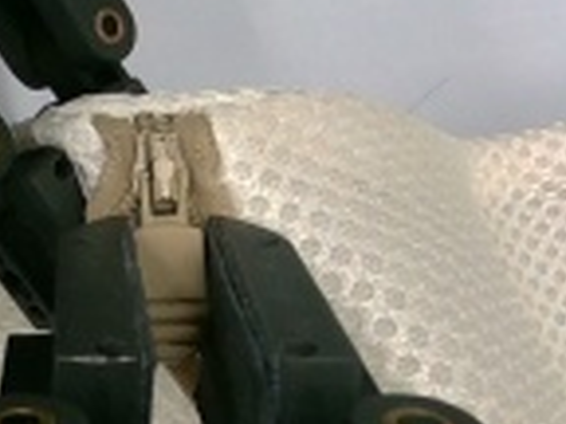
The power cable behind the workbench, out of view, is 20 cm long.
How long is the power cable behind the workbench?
20 cm
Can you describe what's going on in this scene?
Dark gripper jaws are closed around a beige piece that looks like a zipper pull. Around it is a pale, whitish fabric with a pattern of small round holes or dots. The background behind it is a plain, light greyish surface.
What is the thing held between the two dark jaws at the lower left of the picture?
It looks like a beige zipper slider with its pull tab gripped between the jaws.
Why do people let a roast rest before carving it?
Resting lets the juices settle back through the meat, so less runs out when it is cut.
Which lies at the greater depth: the spot at (501, 119) or the beige zipper slider at (159, 186)?
The spot at (501, 119).
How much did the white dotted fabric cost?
I can't tell the fabric's price from a photo.
The spot at (316, 104) is how far from the camera?
4.7 in.
Find the depth of the spot at (49, 84).
5.0 in.
